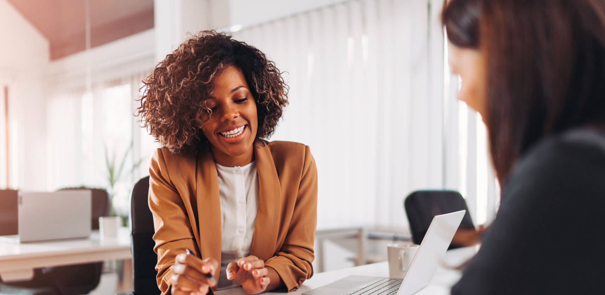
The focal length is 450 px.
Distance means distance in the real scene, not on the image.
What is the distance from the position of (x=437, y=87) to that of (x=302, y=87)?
119cm

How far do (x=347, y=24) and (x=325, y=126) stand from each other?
818mm

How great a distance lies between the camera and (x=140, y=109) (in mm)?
1348

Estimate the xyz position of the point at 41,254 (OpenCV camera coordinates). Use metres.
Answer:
(-1.08, 0.45, 1.88)

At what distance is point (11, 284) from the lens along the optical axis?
7.99 ft

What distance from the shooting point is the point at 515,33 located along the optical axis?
498 mm

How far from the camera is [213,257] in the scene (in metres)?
1.19

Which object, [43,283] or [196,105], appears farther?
[43,283]

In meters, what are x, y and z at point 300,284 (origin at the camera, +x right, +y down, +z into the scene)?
(-0.01, 0.35, 1.15)

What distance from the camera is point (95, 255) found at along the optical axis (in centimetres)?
205

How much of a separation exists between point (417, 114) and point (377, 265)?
185 cm

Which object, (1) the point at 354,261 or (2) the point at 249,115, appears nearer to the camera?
(2) the point at 249,115

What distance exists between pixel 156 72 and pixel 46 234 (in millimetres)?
1460

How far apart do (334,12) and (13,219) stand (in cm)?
263

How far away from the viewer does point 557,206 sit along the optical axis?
416mm

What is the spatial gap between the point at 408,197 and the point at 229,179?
2.95 feet

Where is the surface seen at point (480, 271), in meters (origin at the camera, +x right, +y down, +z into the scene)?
(0.17, 0.12, 0.44)

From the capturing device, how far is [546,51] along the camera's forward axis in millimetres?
479

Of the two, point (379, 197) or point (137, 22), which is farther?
point (137, 22)

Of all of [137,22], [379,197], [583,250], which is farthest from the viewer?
[137,22]

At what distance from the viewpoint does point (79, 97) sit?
18.9 ft

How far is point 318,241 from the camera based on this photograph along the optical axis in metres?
3.50

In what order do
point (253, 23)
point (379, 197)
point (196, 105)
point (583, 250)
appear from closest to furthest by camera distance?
point (583, 250) → point (196, 105) → point (379, 197) → point (253, 23)
